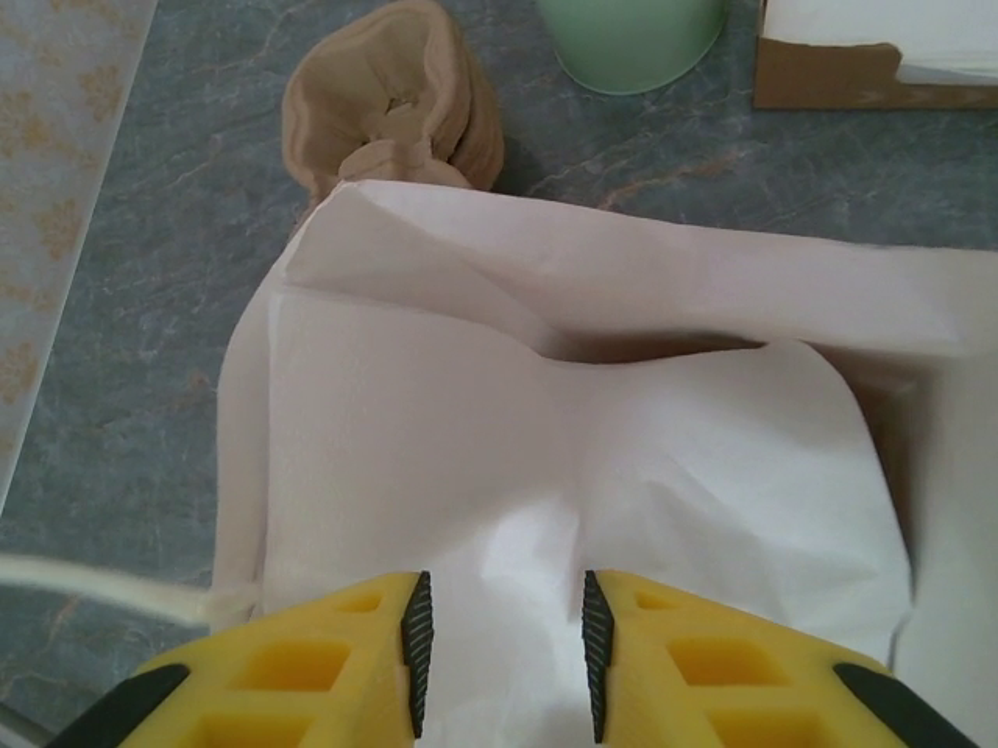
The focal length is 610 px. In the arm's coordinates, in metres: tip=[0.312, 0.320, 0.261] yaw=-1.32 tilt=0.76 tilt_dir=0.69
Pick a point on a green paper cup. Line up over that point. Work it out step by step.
Green paper cup: pixel (615, 45)
Spot straight below the gripper: (682, 530)
Offset right in the image ≈ -0.014 m
Offset up in the image ≈ 0.259 m
Image right, in the arm's axes = (cos(yaw), sin(yaw)) = (cos(-1.32), sin(-1.32)) = (0.248, -0.969)
Image up, in the arm's axes = (-sin(yaw), cos(yaw)) = (0.969, 0.248)
Move = offset right * image right + offset up * image up = -0.014 * (0.248, -0.969) + 0.259 * (0.969, 0.248) = (0.247, 0.078) m
New position = tip + move = (0.312, 0.320) + (0.247, 0.078) = (0.559, 0.398) m
Length of the move = sqrt(0.247^2 + 0.078^2) = 0.259 m
Lined up already (within 0.02 m)? 0.259 >= 0.02, so no
